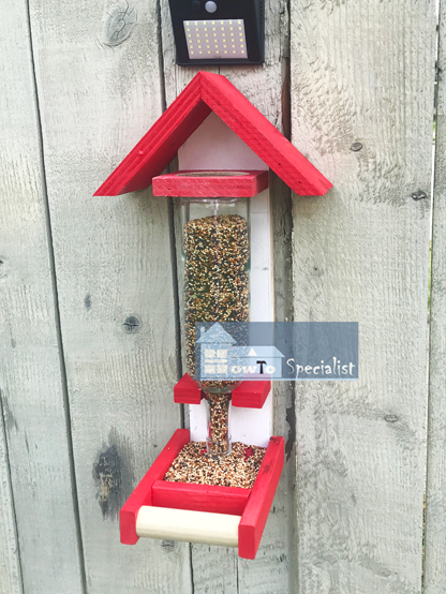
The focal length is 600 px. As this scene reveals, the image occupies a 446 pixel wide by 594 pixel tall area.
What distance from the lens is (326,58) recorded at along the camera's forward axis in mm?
859

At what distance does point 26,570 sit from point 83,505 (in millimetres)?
216

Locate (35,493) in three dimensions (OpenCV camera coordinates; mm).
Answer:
(-355, 375, 1175)

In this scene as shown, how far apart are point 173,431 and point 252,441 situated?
157 millimetres

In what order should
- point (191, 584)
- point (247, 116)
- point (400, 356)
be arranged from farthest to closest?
point (191, 584), point (400, 356), point (247, 116)

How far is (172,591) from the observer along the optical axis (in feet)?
3.74

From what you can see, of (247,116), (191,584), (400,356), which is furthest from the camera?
(191,584)

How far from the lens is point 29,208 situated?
1048 mm

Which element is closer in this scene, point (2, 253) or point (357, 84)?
point (357, 84)

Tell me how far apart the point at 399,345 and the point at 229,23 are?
1.76 ft

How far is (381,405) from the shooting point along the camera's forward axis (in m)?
0.95

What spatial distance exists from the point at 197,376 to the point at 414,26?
1.91 feet

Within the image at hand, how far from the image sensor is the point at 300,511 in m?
1.01

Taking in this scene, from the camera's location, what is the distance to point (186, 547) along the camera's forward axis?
1107 millimetres

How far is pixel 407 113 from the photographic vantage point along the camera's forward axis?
844 millimetres

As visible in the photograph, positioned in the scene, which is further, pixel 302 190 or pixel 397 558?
pixel 397 558

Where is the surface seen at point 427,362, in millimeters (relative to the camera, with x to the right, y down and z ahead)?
(316, 102, 916)

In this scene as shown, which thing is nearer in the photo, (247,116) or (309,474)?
(247,116)

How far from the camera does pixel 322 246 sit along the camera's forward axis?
917 mm

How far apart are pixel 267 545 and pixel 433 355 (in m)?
0.45

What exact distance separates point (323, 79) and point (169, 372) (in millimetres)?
531

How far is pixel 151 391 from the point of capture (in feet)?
3.46

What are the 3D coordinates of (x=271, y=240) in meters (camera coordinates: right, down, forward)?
(0.08, -0.09, 0.93)
